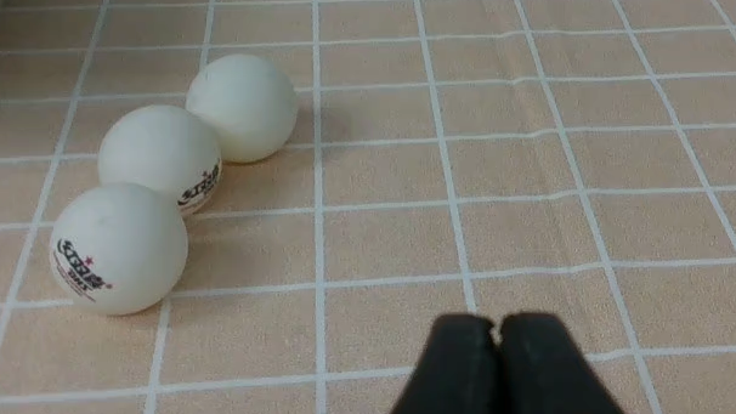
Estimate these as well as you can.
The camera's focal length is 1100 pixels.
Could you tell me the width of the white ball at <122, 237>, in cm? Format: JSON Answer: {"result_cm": 3.9}
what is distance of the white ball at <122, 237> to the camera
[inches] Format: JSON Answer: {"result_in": 12.8}
